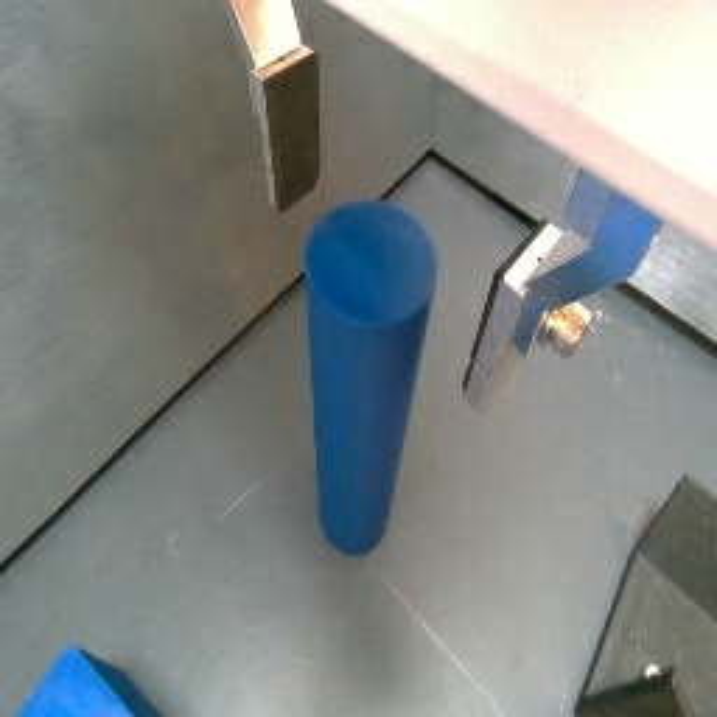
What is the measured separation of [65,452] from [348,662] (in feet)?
0.58

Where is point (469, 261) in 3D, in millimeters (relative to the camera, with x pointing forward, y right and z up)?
(348, 94, 59)

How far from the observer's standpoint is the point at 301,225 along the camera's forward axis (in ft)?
1.06

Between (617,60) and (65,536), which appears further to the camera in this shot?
(65,536)

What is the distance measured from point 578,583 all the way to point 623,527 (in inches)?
1.64

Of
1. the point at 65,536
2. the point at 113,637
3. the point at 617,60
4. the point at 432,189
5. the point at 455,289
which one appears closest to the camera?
the point at 617,60

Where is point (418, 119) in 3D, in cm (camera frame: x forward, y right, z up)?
(39.0, 6.1, 16.2)

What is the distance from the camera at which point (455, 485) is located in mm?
262

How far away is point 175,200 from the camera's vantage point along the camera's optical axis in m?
0.27

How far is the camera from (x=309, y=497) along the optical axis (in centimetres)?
25.6

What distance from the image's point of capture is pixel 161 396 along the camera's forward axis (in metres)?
0.27

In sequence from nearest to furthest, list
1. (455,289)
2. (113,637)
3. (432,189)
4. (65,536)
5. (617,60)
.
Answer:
(617,60) → (113,637) → (65,536) → (455,289) → (432,189)

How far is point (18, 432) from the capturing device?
0.748 ft

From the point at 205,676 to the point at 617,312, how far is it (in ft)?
1.08

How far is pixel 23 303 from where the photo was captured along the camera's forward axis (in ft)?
0.74

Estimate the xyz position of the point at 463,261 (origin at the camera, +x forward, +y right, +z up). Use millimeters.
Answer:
(348, 90, 59)

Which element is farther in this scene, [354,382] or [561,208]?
[561,208]

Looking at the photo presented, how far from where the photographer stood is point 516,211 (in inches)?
14.68

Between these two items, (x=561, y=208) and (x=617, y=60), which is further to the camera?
(x=561, y=208)

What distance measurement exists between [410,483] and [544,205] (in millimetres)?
219

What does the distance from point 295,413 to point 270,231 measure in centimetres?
10.0

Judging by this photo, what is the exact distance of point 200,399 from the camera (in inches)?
11.13

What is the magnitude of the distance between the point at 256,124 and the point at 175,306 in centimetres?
10.9
